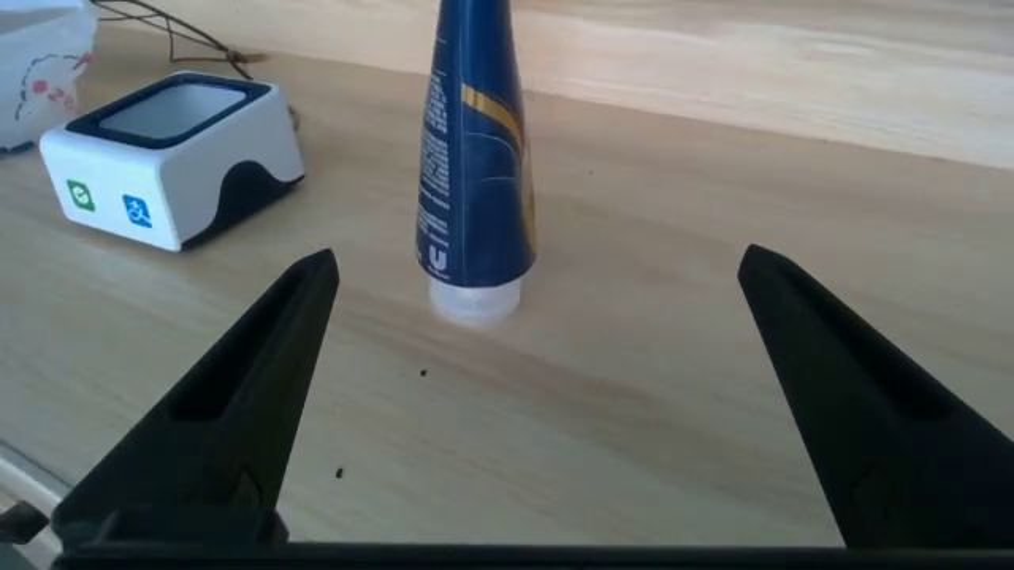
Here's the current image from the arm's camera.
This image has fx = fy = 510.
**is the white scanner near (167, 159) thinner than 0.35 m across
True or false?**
true

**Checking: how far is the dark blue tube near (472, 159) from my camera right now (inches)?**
~7.8 in

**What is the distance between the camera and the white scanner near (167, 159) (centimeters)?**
~27.4 cm

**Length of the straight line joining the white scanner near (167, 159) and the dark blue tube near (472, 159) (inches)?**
~7.3 in

